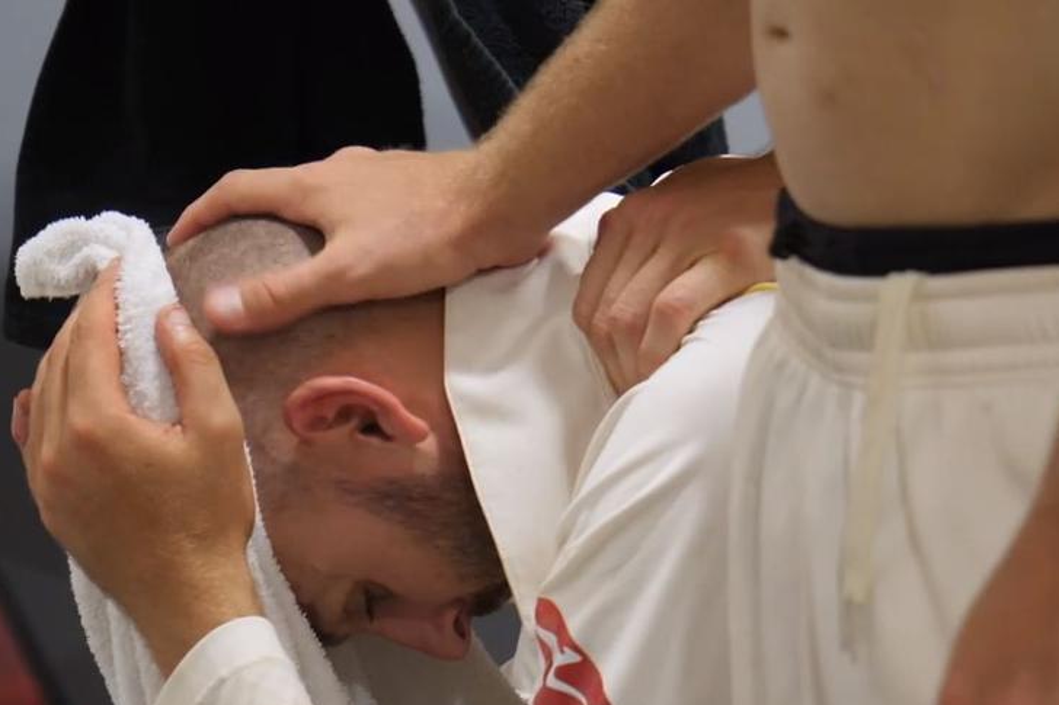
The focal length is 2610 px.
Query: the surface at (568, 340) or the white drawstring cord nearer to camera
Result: The white drawstring cord
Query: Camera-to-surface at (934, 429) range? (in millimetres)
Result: 928 millimetres
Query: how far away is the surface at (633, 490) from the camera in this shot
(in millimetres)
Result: 1083 millimetres
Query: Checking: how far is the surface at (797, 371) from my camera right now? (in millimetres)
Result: 983 millimetres
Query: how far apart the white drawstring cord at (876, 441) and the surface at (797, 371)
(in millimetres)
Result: 63 millimetres
